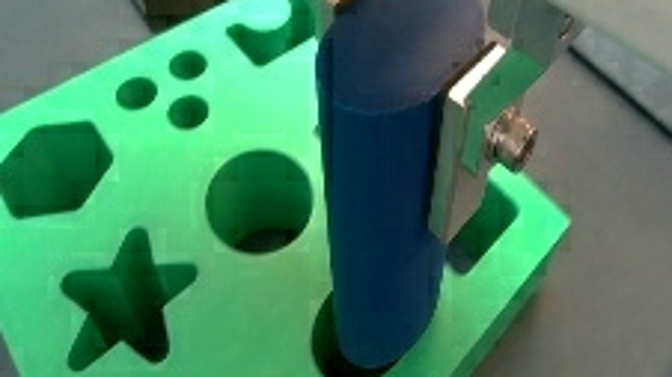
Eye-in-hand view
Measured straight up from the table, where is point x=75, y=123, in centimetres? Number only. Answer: 4.9
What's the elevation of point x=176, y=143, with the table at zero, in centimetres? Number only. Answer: 5.0
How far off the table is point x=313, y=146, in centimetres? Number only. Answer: 4.9
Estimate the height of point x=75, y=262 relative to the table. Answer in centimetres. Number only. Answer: 5.0
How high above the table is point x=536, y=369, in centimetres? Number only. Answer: 0.0
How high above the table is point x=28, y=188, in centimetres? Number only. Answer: 3.1
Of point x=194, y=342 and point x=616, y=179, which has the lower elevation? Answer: point x=616, y=179
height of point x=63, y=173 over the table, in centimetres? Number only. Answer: 2.5
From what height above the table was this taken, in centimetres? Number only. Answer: 22.6
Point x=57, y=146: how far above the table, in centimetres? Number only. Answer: 3.9
